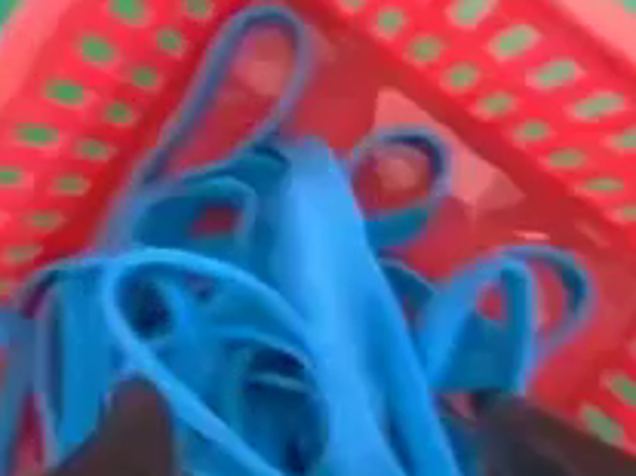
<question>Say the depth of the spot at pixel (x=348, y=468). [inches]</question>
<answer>about 5.5 inches</answer>
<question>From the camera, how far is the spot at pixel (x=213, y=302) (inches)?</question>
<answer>about 5.8 inches</answer>
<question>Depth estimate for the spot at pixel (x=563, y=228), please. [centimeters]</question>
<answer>about 16.9 centimeters</answer>
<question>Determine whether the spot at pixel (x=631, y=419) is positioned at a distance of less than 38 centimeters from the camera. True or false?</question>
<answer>true</answer>
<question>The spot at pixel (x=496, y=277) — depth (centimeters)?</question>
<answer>about 16.0 centimeters</answer>
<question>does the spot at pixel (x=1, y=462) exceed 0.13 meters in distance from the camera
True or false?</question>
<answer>true</answer>
